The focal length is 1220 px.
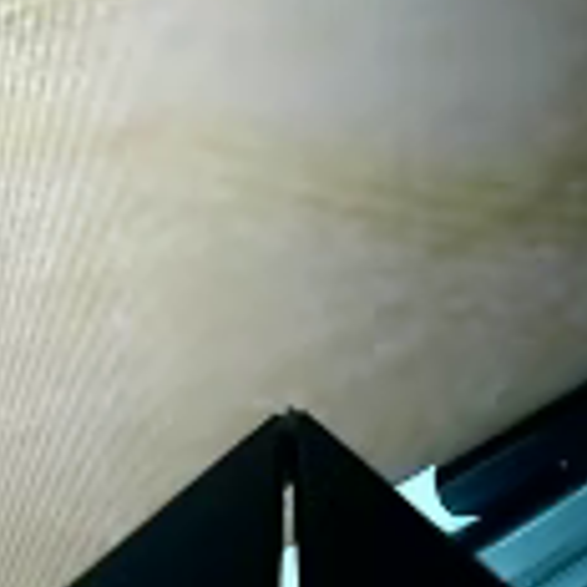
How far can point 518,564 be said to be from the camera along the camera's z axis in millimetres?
368

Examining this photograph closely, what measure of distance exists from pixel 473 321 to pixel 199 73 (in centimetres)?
10.7

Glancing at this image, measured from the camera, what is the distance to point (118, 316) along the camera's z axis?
0.971 ft

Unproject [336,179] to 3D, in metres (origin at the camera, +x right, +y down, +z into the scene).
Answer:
(0.011, -0.029, 0.314)

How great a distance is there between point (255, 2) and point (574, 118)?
102 mm

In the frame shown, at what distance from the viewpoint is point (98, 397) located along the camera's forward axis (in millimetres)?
298

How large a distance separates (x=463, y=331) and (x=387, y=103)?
6.9 cm

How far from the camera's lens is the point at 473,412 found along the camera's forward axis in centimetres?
34.9

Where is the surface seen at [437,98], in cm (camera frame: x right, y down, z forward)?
(3.8, -5.2, 32.3)

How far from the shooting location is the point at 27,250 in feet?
0.930

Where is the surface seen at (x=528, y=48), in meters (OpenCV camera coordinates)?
(0.064, -0.067, 0.332)

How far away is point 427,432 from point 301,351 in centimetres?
4.9

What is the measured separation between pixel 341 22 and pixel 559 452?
147mm

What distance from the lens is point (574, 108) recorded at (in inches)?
13.48

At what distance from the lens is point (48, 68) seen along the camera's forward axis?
0.909 feet

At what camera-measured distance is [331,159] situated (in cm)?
31.2

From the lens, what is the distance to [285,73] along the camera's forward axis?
0.994 ft

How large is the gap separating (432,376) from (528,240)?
0.156 ft
